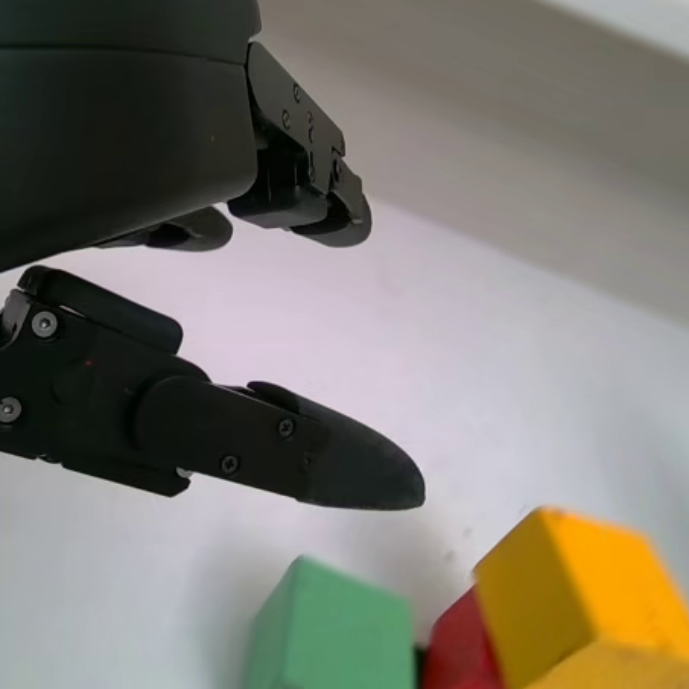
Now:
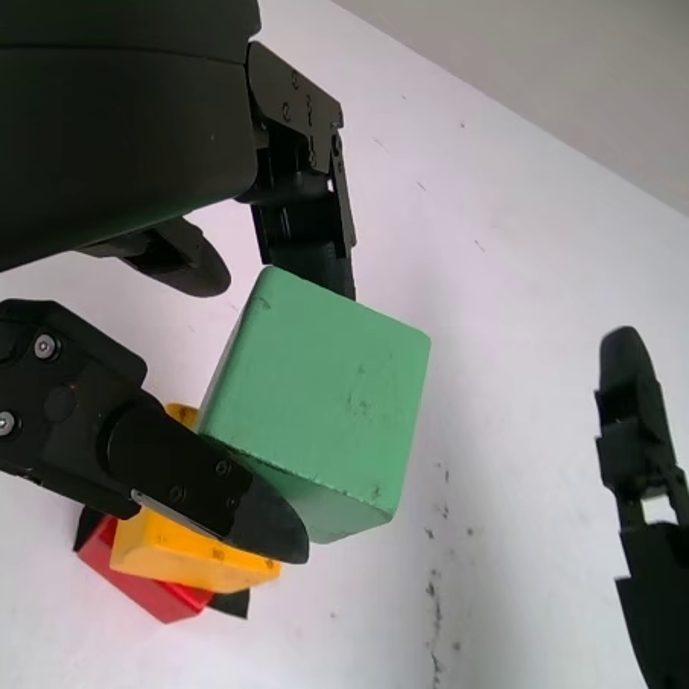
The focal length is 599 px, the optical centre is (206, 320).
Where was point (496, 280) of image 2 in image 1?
[674, 388]
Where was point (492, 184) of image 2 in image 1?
[623, 307]
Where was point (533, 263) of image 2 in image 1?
out of view
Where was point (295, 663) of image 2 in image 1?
out of view
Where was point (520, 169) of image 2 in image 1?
[639, 292]
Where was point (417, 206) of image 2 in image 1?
[573, 331]
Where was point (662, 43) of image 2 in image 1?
out of view
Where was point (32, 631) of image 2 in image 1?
out of view
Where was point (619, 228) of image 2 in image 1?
out of view
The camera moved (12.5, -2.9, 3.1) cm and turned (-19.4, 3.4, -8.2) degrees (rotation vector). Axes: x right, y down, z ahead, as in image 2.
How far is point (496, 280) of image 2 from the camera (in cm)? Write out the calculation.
Same point in image 1: (674, 388)
Lens distortion: too large to triangulate
Depth by eye ≈ 48.4 cm
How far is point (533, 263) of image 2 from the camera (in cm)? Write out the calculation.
Same point in image 1: out of view, so can't triangulate
Depth by eye ≈ 51.5 cm
